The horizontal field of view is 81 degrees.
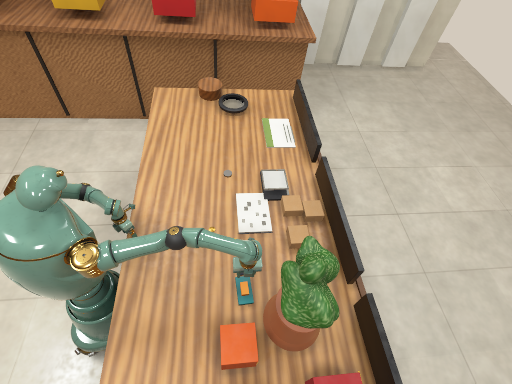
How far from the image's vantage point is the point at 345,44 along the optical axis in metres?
4.214

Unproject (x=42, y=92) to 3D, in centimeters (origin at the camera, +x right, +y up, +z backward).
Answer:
(-216.2, 100.7, -303.1)

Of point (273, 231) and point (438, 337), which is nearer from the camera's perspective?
point (273, 231)

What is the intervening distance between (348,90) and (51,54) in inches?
136.01

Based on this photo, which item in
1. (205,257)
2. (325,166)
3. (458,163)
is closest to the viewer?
(205,257)

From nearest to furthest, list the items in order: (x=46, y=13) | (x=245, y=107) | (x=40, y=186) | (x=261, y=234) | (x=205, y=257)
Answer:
(x=40, y=186), (x=205, y=257), (x=261, y=234), (x=245, y=107), (x=46, y=13)

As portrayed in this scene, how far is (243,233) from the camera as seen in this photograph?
158.8 cm

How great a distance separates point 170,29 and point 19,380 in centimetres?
282.1

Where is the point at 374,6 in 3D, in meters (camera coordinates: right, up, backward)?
(1.525, 2.387, -3.853)

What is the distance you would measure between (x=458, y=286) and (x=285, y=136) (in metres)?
1.913

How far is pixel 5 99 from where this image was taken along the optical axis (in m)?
3.051

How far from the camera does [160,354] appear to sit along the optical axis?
121.4 centimetres

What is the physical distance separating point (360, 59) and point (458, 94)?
149.5cm

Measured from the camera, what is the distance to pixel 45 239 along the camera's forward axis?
1017 millimetres

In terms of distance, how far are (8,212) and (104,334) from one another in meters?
0.963

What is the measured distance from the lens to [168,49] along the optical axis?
2818 millimetres

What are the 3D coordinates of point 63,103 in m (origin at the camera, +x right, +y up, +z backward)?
(-2.013, 0.926, -3.131)

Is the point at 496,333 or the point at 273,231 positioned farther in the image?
the point at 496,333

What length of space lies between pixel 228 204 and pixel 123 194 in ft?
4.873

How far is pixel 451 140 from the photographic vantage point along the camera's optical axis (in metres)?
3.660

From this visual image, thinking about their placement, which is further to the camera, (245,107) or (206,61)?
(206,61)

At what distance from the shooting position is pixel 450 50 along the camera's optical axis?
520.9cm

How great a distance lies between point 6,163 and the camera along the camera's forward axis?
2.844 m
